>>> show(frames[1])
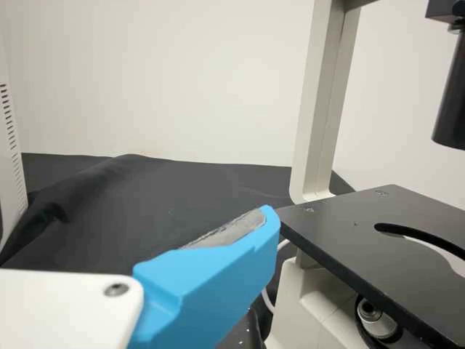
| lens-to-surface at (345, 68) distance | 36 cm |
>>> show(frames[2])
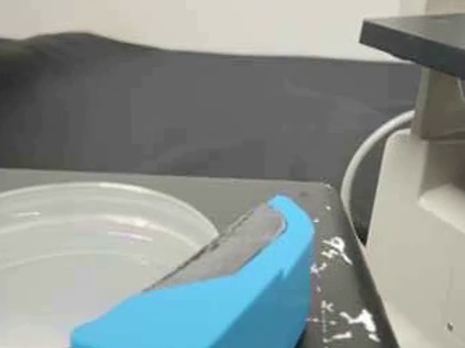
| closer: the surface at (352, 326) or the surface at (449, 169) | the surface at (352, 326) |
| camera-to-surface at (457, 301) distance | 35 cm |
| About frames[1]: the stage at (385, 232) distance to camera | 33 cm |
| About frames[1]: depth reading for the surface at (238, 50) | 94 cm |
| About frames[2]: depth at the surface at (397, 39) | 30 cm |
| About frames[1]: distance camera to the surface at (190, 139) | 104 cm |
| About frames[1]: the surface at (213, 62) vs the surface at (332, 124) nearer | the surface at (332, 124) |
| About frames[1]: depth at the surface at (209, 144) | 104 cm |
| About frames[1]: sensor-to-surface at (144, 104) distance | 102 cm |
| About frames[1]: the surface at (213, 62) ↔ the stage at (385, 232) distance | 77 cm |
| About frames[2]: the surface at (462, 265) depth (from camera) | 34 cm |
